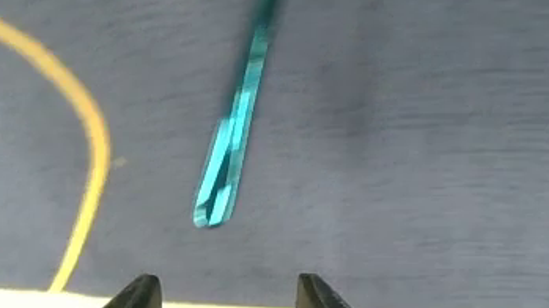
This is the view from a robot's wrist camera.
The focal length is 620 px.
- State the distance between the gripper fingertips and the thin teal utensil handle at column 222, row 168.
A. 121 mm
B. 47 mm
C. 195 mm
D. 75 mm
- B
